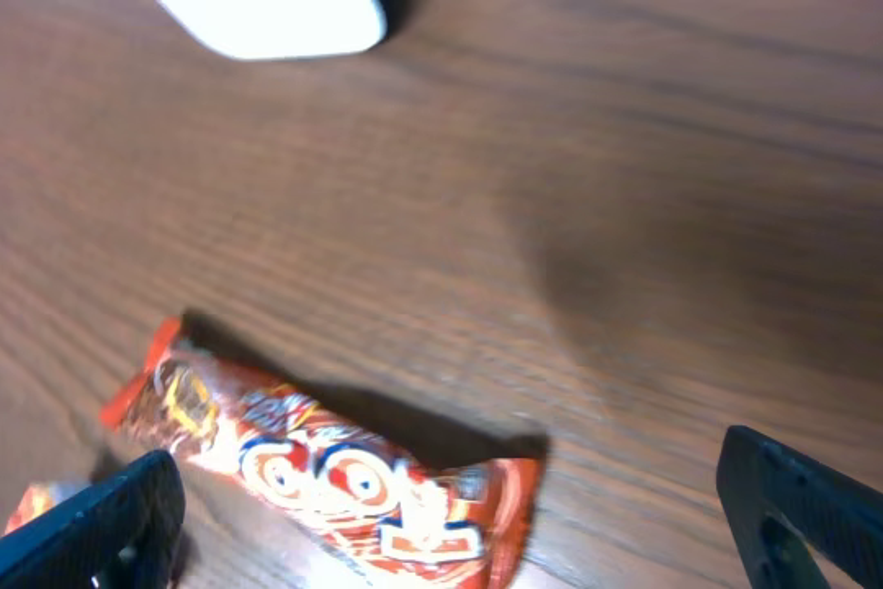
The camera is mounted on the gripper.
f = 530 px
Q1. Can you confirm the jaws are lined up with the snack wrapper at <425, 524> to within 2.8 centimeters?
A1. No.

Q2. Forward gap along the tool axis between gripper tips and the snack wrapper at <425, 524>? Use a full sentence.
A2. The along-axis distance from the fingertips to the snack wrapper at <425, 524> works out to 4.5 centimeters.

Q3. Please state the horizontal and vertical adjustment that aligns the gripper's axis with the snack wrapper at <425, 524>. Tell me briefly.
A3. You'd move 0.3 centimeters left and 6.0 centimeters down.

